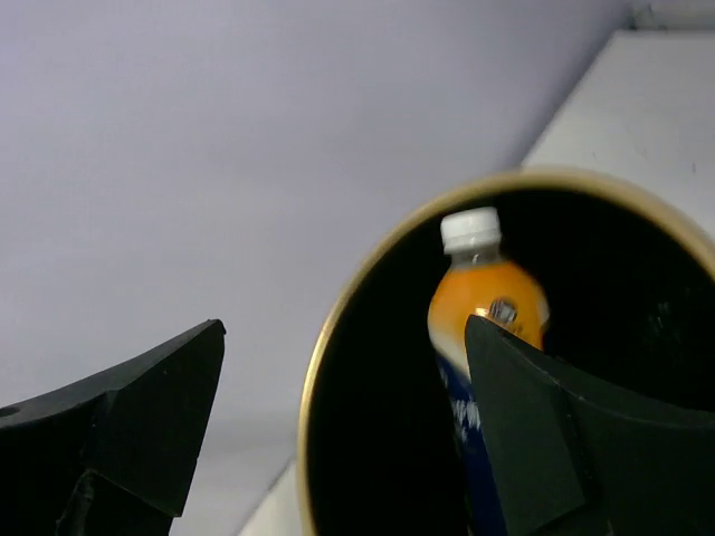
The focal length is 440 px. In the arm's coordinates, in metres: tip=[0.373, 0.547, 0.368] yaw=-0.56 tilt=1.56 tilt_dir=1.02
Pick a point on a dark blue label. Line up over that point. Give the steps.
Dark blue label: at (458, 390)
Spot straight below the gripper: (664, 488)
Error right in the image: about -0.029 m
Error up in the image: about 0.021 m
Image right, in the arm's axes = (cos(yaw), sin(yaw)) = (cos(-0.56), sin(-0.56)) = (0.847, -0.531)
Image up, in the arm's axes = (-sin(yaw), cos(yaw)) = (0.531, 0.847)
Move = error right * image right + error up * image up = -0.029 * (0.847, -0.531) + 0.021 * (0.531, 0.847) = (-0.013, 0.033) m
Goal = tip + move = (0.373, 0.547) + (-0.013, 0.033) = (0.360, 0.580) m
Distance to move = sqrt((-0.013)^2 + 0.033^2) = 0.035 m
Lined up before the move (within 0.02 m)? 0.035 >= 0.02, so no
